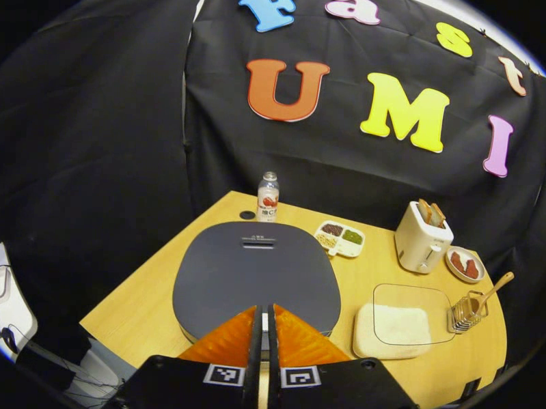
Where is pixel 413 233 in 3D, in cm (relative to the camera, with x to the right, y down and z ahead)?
(37.9, 8.5, 49.4)

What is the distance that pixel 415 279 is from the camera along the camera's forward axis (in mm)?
465

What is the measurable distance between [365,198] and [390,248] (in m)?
0.259

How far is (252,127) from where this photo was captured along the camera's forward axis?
797mm

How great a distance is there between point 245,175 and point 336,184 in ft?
1.186

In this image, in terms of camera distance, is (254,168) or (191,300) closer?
(191,300)

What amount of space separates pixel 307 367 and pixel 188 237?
568mm

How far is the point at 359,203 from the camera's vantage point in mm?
797

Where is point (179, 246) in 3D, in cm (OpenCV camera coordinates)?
(-24.9, 12.5, 53.0)

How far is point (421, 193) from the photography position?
71.2 centimetres

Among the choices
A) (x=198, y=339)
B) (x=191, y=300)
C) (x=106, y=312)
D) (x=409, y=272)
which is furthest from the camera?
(x=409, y=272)

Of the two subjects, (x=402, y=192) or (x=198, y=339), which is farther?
(x=402, y=192)

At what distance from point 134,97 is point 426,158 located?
44.30 inches

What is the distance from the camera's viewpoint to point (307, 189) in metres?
0.828

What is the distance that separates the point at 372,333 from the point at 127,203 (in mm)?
921

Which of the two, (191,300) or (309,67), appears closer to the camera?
(191,300)

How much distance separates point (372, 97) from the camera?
2.107 ft

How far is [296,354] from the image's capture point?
0.247 feet

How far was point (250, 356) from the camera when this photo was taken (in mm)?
74

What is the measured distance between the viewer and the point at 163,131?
2.533ft

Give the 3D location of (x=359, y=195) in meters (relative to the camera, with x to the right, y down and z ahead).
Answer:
(0.327, -0.041, 0.784)

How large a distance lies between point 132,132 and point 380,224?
1.059m

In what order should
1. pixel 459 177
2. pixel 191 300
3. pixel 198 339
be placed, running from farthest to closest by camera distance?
pixel 459 177 > pixel 191 300 > pixel 198 339
